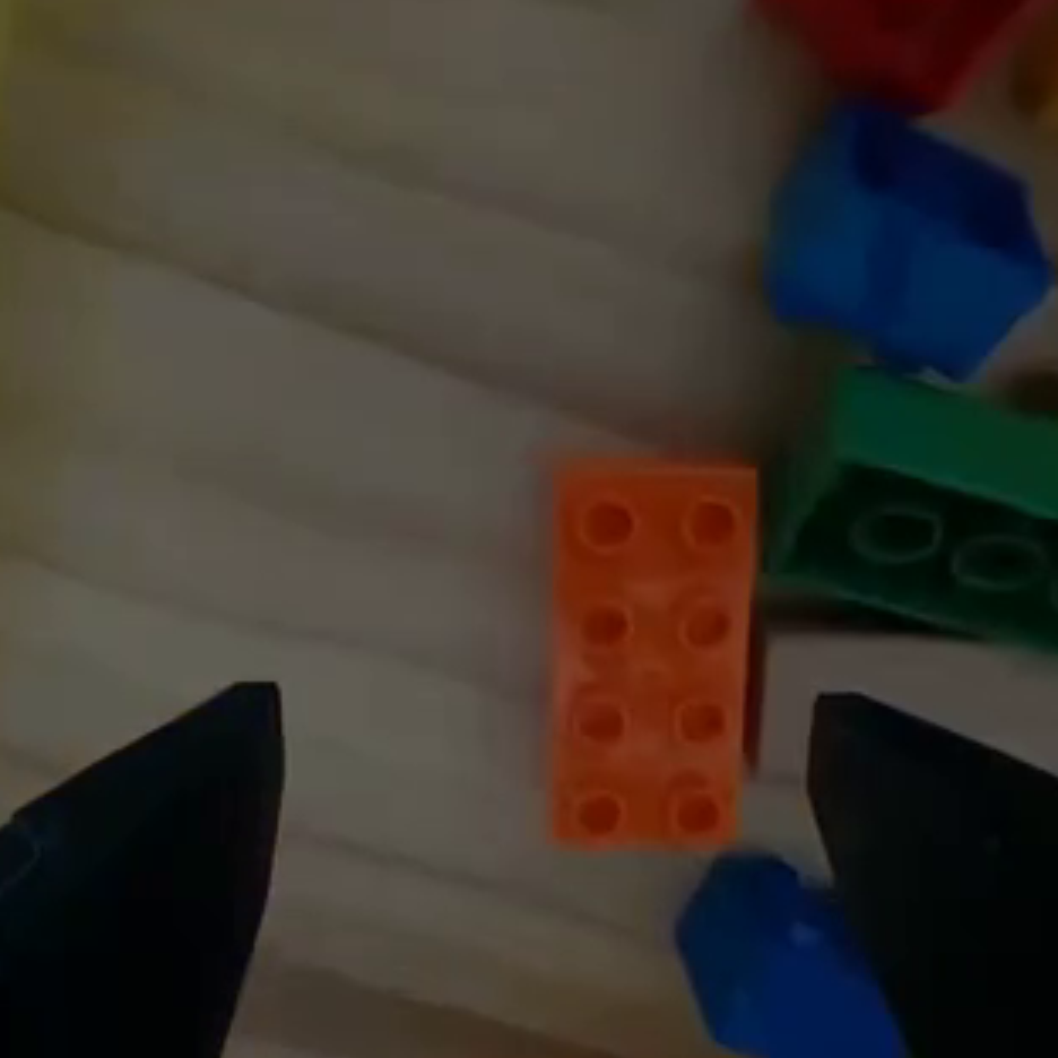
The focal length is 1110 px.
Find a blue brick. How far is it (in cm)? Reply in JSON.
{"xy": [907, 259], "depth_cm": 15.4}
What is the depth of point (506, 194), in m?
0.181
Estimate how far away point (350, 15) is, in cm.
17.5
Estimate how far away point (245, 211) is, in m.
0.181
